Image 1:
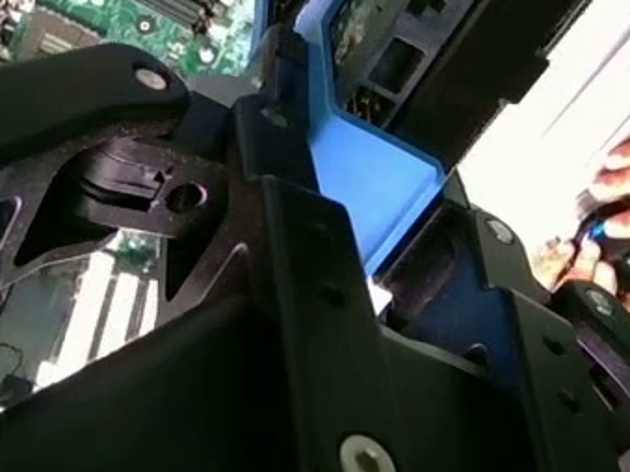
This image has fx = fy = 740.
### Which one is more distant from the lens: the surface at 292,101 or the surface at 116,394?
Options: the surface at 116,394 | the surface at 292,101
the surface at 292,101

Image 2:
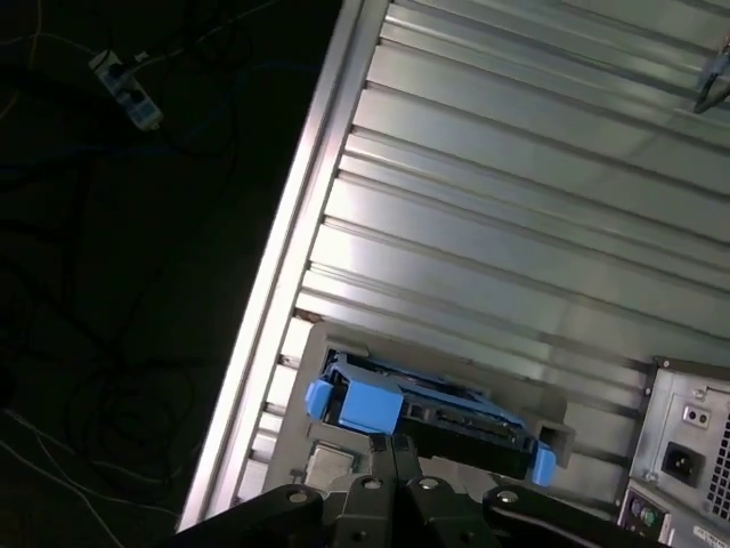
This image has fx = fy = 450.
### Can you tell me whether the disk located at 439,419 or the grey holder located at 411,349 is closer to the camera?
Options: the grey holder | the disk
the disk

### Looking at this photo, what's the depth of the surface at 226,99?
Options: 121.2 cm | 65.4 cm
121.2 cm

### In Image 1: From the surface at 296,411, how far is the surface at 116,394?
1.7 cm

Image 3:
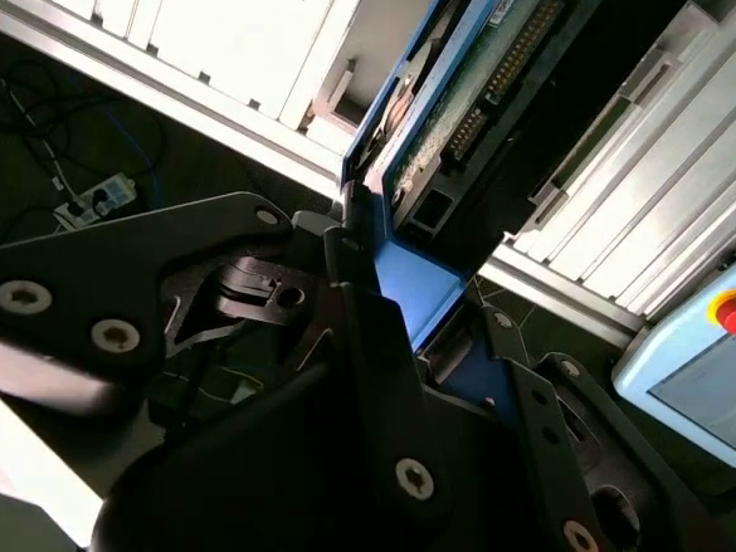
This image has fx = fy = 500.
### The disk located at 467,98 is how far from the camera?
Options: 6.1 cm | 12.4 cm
12.4 cm

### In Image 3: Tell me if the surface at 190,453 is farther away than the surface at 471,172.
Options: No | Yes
No

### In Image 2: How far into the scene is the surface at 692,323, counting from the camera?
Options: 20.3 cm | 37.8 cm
37.8 cm

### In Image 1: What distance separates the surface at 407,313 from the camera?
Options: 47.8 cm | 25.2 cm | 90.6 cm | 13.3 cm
13.3 cm

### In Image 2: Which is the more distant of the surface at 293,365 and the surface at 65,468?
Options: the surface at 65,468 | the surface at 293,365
the surface at 65,468

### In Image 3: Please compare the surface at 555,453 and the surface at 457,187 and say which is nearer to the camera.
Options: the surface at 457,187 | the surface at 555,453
the surface at 555,453

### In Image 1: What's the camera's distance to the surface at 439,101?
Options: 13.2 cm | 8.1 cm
13.2 cm

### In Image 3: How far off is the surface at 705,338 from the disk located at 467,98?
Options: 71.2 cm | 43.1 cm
43.1 cm

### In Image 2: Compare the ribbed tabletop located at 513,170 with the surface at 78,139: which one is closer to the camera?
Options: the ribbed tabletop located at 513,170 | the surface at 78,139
the ribbed tabletop located at 513,170

